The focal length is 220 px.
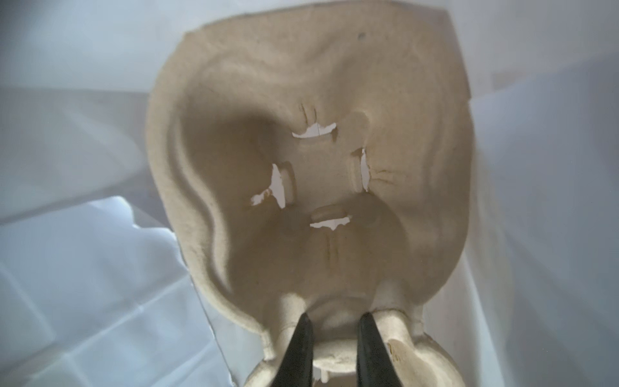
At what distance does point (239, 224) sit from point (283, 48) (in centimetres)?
6.6

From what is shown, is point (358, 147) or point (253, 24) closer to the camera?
point (253, 24)

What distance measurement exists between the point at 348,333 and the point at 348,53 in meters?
0.094

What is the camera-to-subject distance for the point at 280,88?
7.5 centimetres

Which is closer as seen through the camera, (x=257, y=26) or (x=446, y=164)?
(x=257, y=26)

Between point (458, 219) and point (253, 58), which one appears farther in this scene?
point (458, 219)

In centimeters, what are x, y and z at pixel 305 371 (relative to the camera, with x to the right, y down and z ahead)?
(-0.3, 4.7, 6.3)

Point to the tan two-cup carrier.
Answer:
(318, 168)

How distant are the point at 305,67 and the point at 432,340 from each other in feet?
0.360

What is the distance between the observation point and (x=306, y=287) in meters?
0.101

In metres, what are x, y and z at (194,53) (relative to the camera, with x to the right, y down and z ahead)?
(-0.036, -0.039, 0.063)

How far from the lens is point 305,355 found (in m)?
0.069

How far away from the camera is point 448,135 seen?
80 millimetres

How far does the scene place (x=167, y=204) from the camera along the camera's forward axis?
3.05 inches

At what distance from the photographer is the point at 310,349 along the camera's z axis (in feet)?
0.238

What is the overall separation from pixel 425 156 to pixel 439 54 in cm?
3.2

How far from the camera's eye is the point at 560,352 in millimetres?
170

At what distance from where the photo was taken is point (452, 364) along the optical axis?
0.091 m
